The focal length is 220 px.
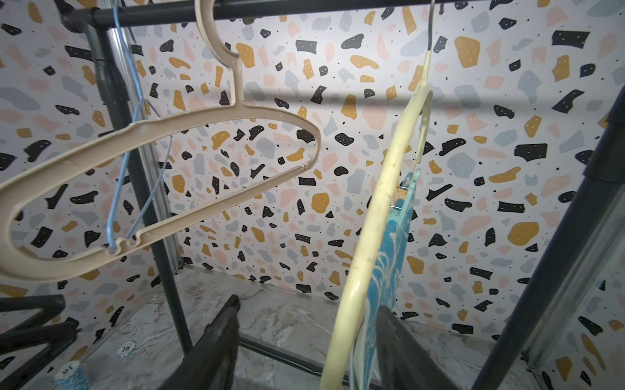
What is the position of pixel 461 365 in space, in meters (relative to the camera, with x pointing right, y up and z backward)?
(0.389, -0.406, -0.553)

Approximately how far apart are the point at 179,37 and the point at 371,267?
0.74 metres

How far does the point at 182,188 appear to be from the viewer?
0.77 meters

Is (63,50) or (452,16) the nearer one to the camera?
(452,16)

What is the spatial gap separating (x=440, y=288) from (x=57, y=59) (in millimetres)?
1101

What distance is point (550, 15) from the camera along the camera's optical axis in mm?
383

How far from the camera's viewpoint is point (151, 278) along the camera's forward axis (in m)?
0.81

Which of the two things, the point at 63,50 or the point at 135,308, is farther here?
the point at 135,308

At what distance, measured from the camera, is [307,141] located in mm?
589

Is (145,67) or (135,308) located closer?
(145,67)

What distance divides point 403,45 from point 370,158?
0.765 feet

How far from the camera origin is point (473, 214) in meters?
0.52

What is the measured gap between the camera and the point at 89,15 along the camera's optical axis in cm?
27.4

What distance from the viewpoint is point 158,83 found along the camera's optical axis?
2.100 ft

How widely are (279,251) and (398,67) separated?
59.7 cm

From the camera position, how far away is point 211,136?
26.07 inches

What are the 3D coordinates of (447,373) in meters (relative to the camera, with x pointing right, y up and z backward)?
(0.341, -0.411, -0.534)
